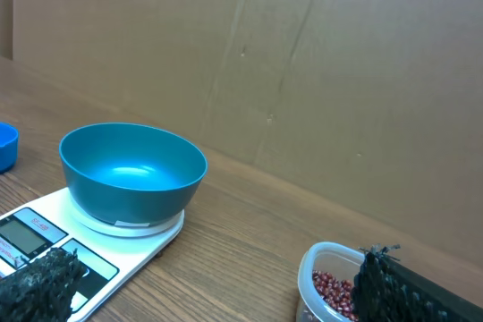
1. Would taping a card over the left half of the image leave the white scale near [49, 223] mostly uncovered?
No.
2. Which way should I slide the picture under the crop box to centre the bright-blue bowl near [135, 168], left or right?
Right.
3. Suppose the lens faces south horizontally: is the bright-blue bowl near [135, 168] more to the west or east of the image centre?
East.
